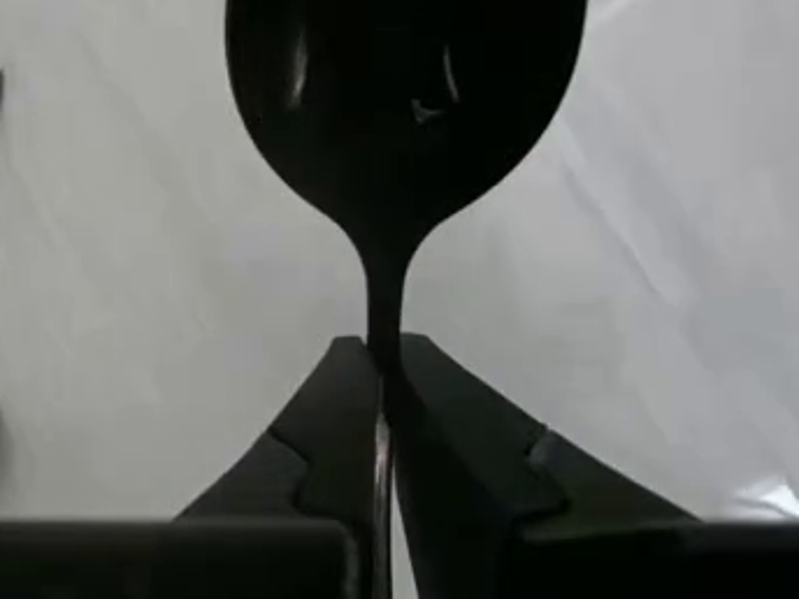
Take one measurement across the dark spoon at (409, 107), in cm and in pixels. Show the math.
Actual span ≈ 3.7 cm
Opposite edges: (240, 107), (556, 107)
Span in the image = 556 − 240 = 316 px
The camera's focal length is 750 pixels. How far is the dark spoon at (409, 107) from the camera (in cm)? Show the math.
Distance from the camera = focal length × actual span ÷ span in the image = 750 × 3.7 ÷ 316 = 8.8 cm
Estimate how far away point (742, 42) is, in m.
0.230
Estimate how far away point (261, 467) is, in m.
0.067
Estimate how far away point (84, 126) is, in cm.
27.4
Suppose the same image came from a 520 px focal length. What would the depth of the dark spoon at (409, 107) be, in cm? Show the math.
Distance from the camera = focal length × actual span ÷ span in the image = 520 × 3.7 ÷ 316 = 6.1 cm
